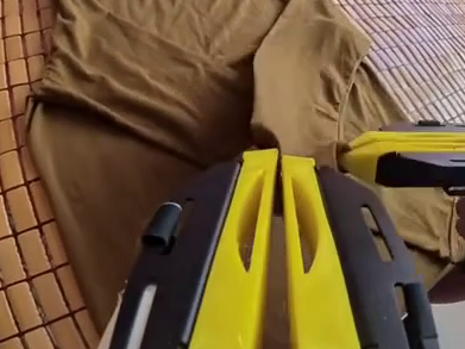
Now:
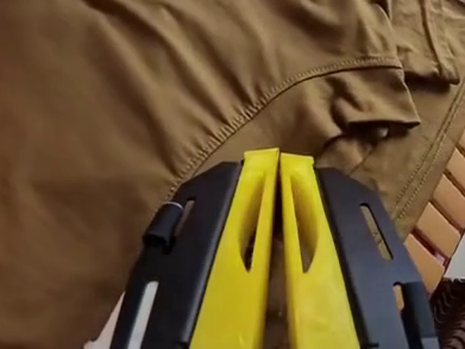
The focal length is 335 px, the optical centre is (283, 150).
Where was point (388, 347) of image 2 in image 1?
on the gripper
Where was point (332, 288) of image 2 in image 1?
moved
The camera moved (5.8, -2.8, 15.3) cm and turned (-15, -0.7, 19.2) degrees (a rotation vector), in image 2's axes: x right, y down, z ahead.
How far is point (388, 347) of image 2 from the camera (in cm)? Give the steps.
In image 1: it moves with the camera, so can't triangulate
Depth by eye: about 6.0 cm
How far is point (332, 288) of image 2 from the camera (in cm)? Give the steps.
In image 1: it moved, so can't triangulate
Depth by eye: about 7.4 cm
